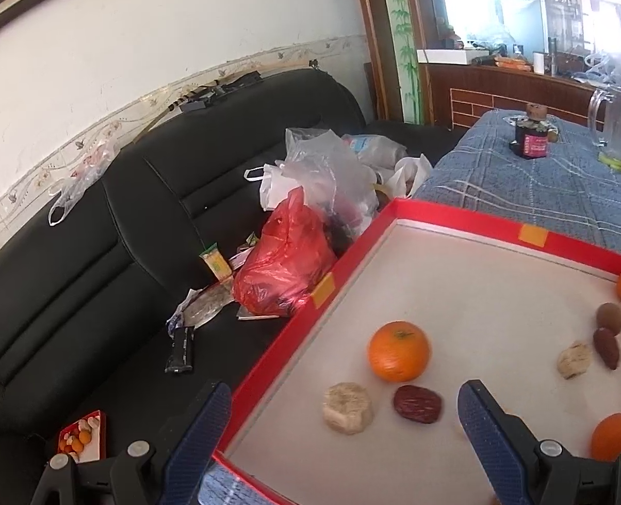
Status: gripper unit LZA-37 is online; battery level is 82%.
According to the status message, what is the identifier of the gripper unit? The identifier of the gripper unit is LZA-37.
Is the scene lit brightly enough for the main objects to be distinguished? Yes, the scene is bright enough for the main objects to be distinguished clearly.
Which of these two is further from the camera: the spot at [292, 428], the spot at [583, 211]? spot at [583, 211]
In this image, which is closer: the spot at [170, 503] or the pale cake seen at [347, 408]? spot at [170, 503]
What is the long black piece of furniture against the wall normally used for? Sitting on
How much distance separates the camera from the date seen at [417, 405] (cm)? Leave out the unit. 14
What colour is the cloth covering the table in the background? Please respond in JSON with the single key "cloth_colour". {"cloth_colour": "blue"}
